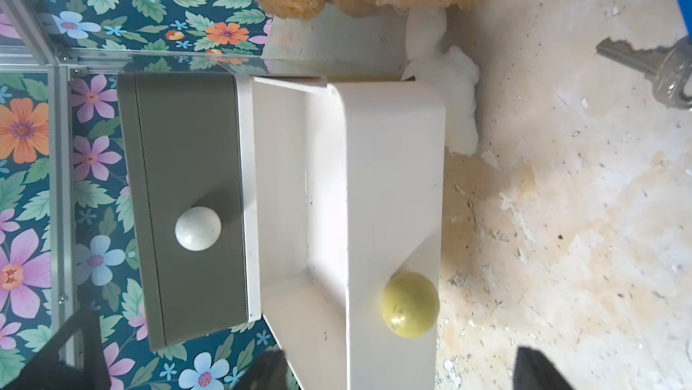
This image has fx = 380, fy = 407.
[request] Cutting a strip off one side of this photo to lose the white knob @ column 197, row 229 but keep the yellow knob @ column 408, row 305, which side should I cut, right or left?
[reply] left
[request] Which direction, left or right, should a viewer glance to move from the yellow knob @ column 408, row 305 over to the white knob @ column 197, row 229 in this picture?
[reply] left
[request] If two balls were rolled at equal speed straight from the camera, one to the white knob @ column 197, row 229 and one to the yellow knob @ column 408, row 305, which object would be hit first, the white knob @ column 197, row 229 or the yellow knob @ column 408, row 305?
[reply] the yellow knob
